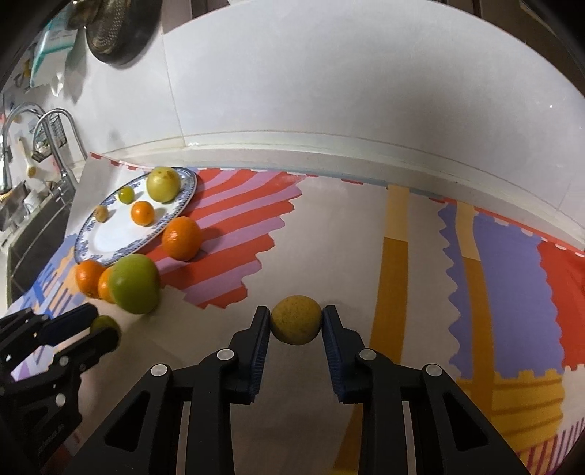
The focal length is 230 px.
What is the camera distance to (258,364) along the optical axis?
79mm

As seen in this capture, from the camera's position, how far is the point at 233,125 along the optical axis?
0.261m

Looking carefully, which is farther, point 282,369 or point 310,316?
point 282,369

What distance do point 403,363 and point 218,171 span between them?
0.316 m

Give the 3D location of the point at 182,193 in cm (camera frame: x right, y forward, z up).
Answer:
(-15.0, 26.2, 7.7)

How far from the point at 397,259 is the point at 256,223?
0.140 m

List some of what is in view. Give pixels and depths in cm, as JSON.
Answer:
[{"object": "round yellow fruit", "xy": [296, 320], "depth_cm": 10.4}]

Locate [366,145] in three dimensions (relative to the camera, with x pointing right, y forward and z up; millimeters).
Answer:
(79, 226, 119)

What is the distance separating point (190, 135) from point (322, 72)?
22.2 centimetres

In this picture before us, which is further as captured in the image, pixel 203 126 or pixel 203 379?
pixel 203 126

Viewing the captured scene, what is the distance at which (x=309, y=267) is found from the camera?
18.5cm

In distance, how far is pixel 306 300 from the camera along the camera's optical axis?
11.2 cm

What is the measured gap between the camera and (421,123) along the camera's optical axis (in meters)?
0.183

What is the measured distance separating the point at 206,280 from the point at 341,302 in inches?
4.41

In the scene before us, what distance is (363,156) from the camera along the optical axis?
0.228 m

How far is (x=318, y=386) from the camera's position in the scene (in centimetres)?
12.0

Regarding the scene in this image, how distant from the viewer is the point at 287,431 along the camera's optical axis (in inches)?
3.98
